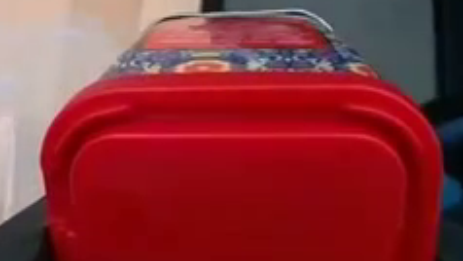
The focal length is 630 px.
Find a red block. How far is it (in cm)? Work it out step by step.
Position in the image: (240, 248)
Edges: (47, 231), (436, 231)
Size in the image = 436 - 47 = 389 px
Real size: about 4.6 cm
Distance from the camera = focal length * real size / size in the image = 630 * 4.6 / 389 = 7.4 cm
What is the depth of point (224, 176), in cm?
6.8
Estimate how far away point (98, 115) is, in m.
0.070
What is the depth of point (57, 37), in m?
0.342
